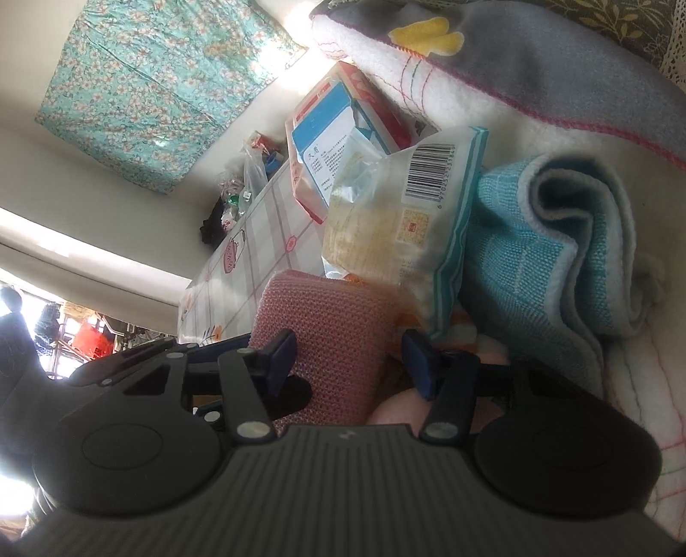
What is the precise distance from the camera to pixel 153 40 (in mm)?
1083

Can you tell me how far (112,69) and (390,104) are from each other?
1.804 m

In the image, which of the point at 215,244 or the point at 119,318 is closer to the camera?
the point at 119,318

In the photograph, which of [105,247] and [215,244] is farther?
[215,244]

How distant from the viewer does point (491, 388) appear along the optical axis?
7.7 cm

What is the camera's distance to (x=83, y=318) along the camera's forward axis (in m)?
2.130

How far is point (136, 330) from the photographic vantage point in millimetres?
1780

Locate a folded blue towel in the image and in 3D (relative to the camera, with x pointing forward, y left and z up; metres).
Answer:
(549, 249), at (0.081, -0.059, 0.004)

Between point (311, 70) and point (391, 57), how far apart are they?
5.249 ft

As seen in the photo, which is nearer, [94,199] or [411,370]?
[411,370]

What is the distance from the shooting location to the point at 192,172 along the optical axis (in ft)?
5.697

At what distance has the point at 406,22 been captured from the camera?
0.461ft

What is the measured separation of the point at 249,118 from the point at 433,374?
5.957 feet

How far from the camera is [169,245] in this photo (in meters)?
1.638

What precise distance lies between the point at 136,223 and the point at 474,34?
1919 mm

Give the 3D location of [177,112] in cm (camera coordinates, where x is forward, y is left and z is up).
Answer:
(143.0, 93.7, 82.4)

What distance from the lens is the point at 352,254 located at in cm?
14.4

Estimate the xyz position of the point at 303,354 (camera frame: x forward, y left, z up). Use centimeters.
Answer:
(12.3, 1.8, -3.6)
